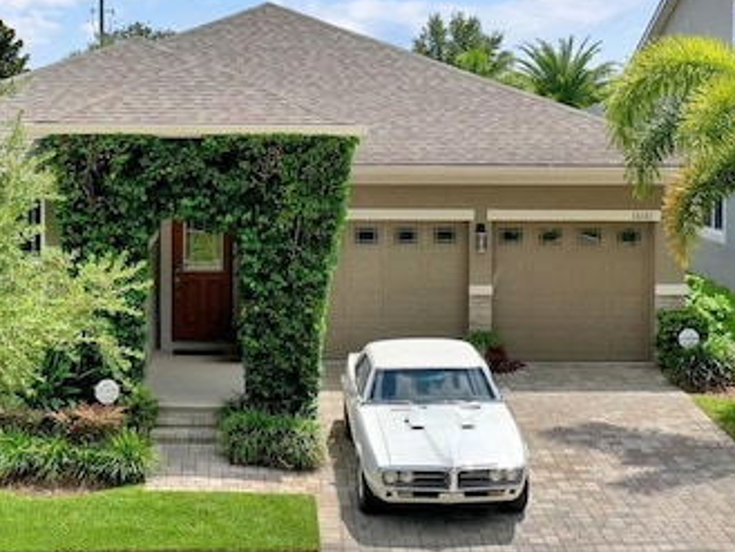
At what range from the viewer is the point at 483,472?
448 inches

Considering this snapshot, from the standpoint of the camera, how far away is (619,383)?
676 inches

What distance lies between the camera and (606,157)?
1762 cm

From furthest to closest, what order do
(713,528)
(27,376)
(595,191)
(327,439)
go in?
(595,191)
(327,439)
(713,528)
(27,376)

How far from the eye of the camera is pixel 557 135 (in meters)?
18.2

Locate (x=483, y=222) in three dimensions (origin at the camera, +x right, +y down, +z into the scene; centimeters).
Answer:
(170, -80, 1769)

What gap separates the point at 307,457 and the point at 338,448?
877mm

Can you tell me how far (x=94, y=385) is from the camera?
13.8 m

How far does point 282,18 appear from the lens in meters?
21.5

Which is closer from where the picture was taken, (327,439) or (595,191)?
(327,439)

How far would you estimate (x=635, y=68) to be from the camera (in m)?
14.9

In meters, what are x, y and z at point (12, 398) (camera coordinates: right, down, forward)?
(-2.69, 0.94, 8.85)

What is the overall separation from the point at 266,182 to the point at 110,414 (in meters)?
3.22

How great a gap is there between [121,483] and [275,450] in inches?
69.6

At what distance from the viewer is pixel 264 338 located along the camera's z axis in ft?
45.9

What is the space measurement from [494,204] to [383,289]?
2.09 meters

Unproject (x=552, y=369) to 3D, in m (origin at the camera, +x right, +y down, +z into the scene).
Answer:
(2.73, 1.38, 17.92)

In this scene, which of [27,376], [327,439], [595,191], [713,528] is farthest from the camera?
[595,191]

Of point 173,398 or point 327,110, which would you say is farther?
point 327,110

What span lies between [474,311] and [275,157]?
5.24m

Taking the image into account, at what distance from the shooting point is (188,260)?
17436 mm

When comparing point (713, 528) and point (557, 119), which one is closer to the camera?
point (713, 528)

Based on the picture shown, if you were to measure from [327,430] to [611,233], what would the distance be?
584 centimetres
